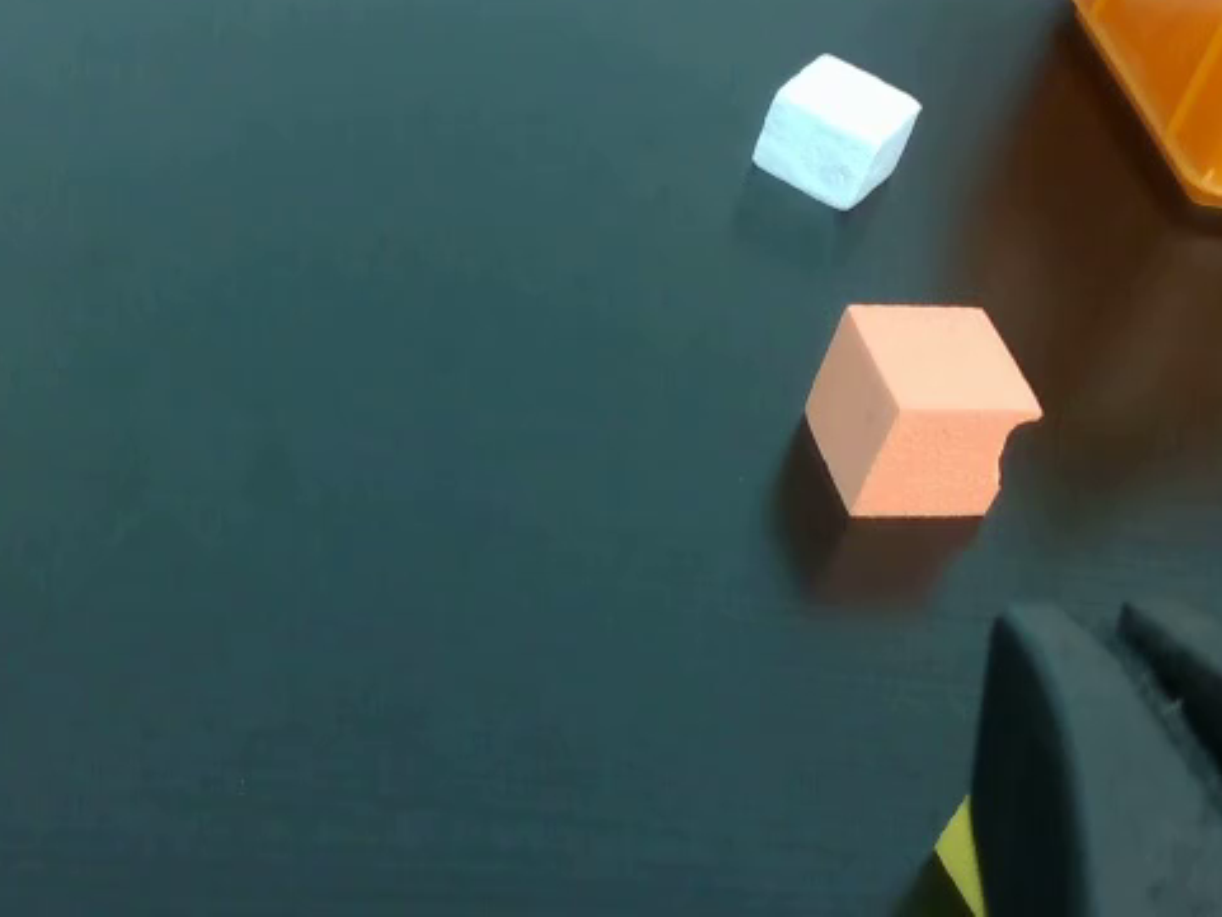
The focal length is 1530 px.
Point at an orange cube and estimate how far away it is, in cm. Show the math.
Position in the image: (918, 397)
Edge pixels: (809, 411), (1040, 411)
Size in the image = 1040 - 809 = 231 px
True size ≈ 5.6 cm
Distance = focal length · true size / size in the image = 1530 · 5.6 / 231 = 37.1 cm
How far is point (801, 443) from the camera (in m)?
0.39
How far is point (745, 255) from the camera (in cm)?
44.6
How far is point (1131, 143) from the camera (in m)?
0.54
